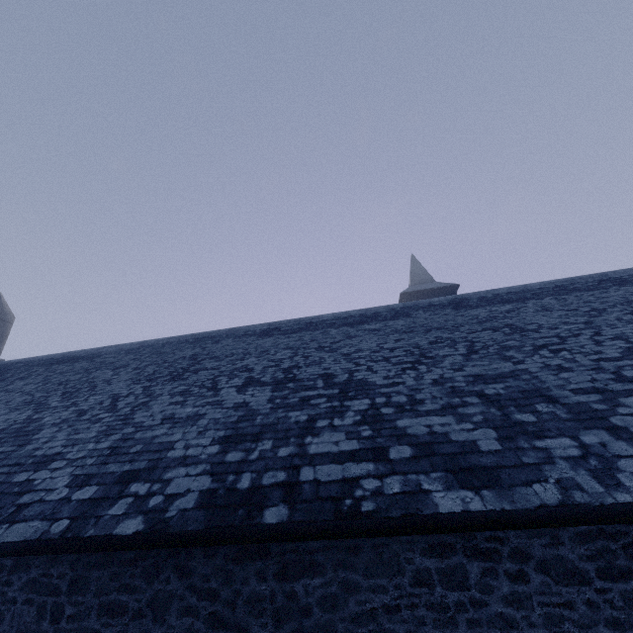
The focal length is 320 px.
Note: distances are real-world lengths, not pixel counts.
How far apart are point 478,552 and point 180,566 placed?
3.61m

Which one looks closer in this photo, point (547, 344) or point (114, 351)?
point (547, 344)

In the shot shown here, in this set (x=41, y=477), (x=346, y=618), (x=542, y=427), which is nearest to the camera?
(x=346, y=618)

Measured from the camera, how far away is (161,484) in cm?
496

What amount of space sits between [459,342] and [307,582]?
6463 mm

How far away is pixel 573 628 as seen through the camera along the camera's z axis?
3162 millimetres

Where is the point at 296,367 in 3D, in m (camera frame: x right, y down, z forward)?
(-0.54, 1.36, 8.43)

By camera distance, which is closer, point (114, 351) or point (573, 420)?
point (573, 420)

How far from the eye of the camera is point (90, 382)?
9.91 m

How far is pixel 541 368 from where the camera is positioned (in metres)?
6.29

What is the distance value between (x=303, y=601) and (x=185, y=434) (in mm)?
3591

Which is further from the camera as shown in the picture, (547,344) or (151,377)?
(151,377)

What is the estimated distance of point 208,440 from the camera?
5820 mm

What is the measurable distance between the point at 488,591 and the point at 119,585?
14.6ft

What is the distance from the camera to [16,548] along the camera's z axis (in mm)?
4312

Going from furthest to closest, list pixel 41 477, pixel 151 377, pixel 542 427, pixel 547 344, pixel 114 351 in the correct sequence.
1. pixel 114 351
2. pixel 151 377
3. pixel 547 344
4. pixel 41 477
5. pixel 542 427

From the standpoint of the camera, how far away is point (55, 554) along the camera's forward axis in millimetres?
4203

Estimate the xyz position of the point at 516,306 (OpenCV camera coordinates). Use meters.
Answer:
(6.49, -0.34, 10.25)

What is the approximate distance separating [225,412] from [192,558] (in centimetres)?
283

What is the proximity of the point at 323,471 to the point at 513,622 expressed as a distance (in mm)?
2513

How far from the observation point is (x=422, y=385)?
254 inches

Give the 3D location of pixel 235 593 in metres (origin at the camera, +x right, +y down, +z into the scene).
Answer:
(-0.97, 3.32, 3.79)

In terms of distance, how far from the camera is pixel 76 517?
4.59 m
